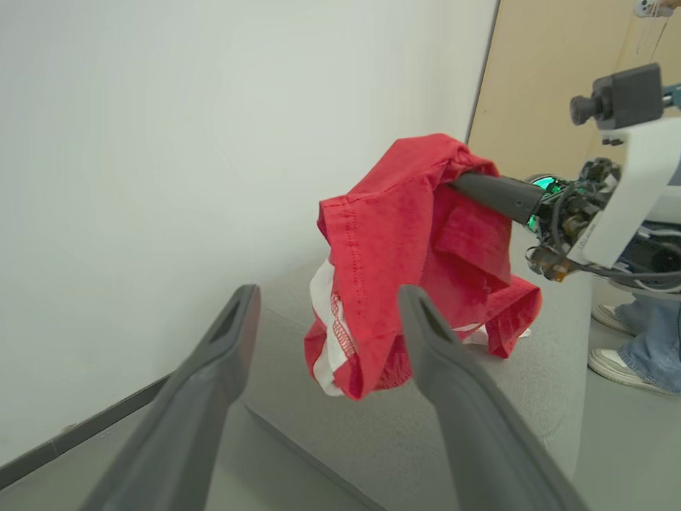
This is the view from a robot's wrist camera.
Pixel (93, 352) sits 68.0 centimeters from the camera.
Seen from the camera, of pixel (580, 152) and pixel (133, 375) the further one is pixel (580, 152).
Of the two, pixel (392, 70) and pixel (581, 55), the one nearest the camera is pixel (392, 70).
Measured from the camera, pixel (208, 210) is 82.5 centimeters away.
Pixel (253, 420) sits 81.7 centimeters from the camera.
